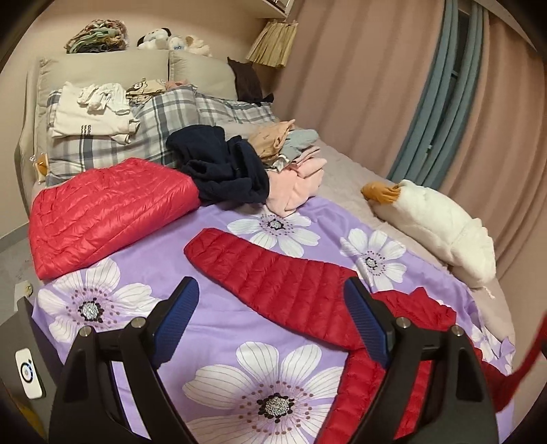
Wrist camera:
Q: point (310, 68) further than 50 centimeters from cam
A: Yes.
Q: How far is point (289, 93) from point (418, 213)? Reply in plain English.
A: Measured point to point, point (289, 93) and point (418, 213) are 121.0 centimeters apart.
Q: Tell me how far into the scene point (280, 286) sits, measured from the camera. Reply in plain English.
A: Point (280, 286) has a depth from the camera of 38.7 centimeters.
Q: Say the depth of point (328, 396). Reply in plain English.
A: Measured from the camera, point (328, 396) is 24.5 centimeters away.
